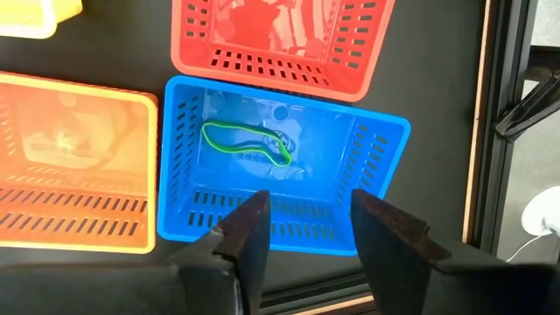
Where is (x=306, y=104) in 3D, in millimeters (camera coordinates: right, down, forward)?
(16, -32, 171)

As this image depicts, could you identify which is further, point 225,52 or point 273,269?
point 273,269

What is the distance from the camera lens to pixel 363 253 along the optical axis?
9.2 centimetres

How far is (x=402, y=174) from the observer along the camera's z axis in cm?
26.8

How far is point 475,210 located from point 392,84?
166mm

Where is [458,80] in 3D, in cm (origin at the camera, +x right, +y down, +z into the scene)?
(15.0, -6.5, 23.8)

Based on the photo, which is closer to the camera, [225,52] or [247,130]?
[225,52]

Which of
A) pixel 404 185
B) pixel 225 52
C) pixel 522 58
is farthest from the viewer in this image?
pixel 404 185

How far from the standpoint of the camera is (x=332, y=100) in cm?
21.7

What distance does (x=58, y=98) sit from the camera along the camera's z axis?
0.204 metres

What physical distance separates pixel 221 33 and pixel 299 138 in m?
0.100

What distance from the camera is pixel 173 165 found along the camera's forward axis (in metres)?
0.188

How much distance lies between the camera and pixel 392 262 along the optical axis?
73mm

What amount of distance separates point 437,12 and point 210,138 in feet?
0.655

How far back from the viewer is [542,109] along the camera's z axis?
220 millimetres

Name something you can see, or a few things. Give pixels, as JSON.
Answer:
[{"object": "green band", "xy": [247, 143]}]

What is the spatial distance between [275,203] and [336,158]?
0.067 m

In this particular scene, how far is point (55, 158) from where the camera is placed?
0.726ft
